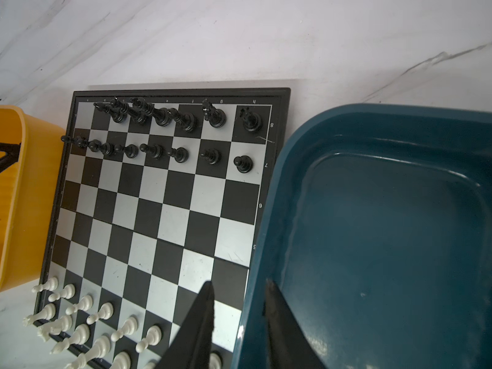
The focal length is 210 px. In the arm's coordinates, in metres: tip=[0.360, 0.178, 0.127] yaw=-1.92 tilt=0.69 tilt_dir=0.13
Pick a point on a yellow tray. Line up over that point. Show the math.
Yellow tray: pixel (10, 233)
Where the gripper would land: (261, 263)
Error right in the picture ≈ -0.319 m
Error up in the picture ≈ 0.005 m
Picture right, in the arm's axes = (cos(yaw), sin(yaw)) = (cos(-1.92), sin(-1.92)) = (-0.342, -0.940)
Picture up, in the arm's axes = (-sin(yaw), cos(yaw)) = (0.940, -0.342)
Move = error right · picture right + error up · picture up = -0.319 · (-0.342, -0.940) + 0.005 · (0.940, -0.342) = (0.114, 0.298) m
Goal = tip + move = (0.360, 0.178) + (0.114, 0.298) = (0.474, 0.476) m
Distance to move = √(0.114² + 0.298²) = 0.319 m
Lined up already (within 0.02 m)? 0.319 ≥ 0.02, so no
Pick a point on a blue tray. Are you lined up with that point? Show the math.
Blue tray: pixel (397, 251)
Where the gripper would land: (261, 263)
Error right in the picture ≈ 0.095 m
Error up in the picture ≈ 0.002 m
Picture right, in the arm's axes = (cos(yaw), sin(yaw)) = (cos(-1.92), sin(-1.92)) = (-0.342, -0.940)
Picture up, in the arm's axes = (-sin(yaw), cos(yaw)) = (0.940, -0.342)
Move = error right · picture right + error up · picture up = 0.095 · (-0.342, -0.940) + 0.002 · (0.940, -0.342) = (-0.031, -0.090) m
Goal = tip + move = (0.360, 0.178) + (-0.031, -0.090) = (0.329, 0.088) m
Distance to move = √((-0.031)² + (-0.090)²) = 0.095 m
Lined up (within 0.02 m)? 0.095 ≥ 0.02, so no
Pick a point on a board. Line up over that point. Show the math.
Board: pixel (156, 223)
Where the gripper would land: (261, 263)
Error right in the picture ≈ -0.131 m
Error up in the picture ≈ 0.018 m
Picture right, in the arm's axes = (cos(yaw), sin(yaw)) = (cos(-1.92), sin(-1.92)) = (-0.342, -0.940)
Picture up, in the arm's axes = (-sin(yaw), cos(yaw)) = (0.940, -0.342)
Move = error right · picture right + error up · picture up = -0.131 · (-0.342, -0.940) + 0.018 · (0.940, -0.342) = (0.062, 0.117) m
Goal = tip + move = (0.360, 0.178) + (0.062, 0.117) = (0.422, 0.295) m
Distance to move = √(0.062² + 0.117²) = 0.132 m
Lined up already (within 0.02 m)? 0.132 ≥ 0.02, so no
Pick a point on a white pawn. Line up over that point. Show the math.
White pawn: pixel (47, 313)
Where the gripper would land: (261, 263)
Error right in the picture ≈ -0.302 m
Error up in the picture ≈ -0.094 m
Picture right, in the arm's axes = (cos(yaw), sin(yaw)) = (cos(-1.92), sin(-1.92)) = (-0.342, -0.940)
Picture up, in the arm's axes = (-sin(yaw), cos(yaw)) = (0.940, -0.342)
Move = error right · picture right + error up · picture up = -0.302 · (-0.342, -0.940) + (-0.094) · (0.940, -0.342) = (0.015, 0.316) m
Goal = tip + move = (0.360, 0.178) + (0.015, 0.316) = (0.375, 0.494) m
Distance to move = √(0.015² + 0.316²) = 0.316 m
Lined up already (within 0.02 m)? 0.316 ≥ 0.02, so no
